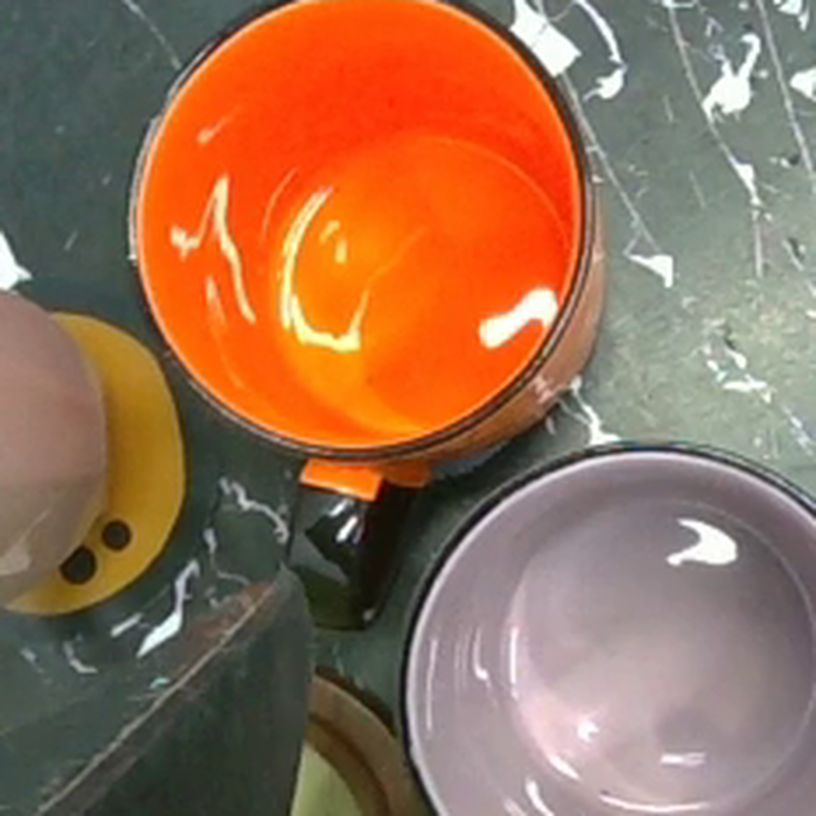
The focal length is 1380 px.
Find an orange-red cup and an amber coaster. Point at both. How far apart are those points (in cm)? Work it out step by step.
Orange-red cup: pixel (369, 253), depth ≈ 33.2 cm
Amber coaster: pixel (127, 534), depth ≈ 34.0 cm
Offset across the image ≈ 9.2 cm
Depth offset = 34.0 - 33.2 = 0.8 cm
Straight-line distance = √(offset across the image² + depth offset²) = √(9.2² + 0.8²) = 9.2 cm
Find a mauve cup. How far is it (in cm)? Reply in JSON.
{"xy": [625, 670], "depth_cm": 32.4}
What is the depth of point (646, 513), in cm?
32.3
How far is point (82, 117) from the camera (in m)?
0.35
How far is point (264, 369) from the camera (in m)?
0.30
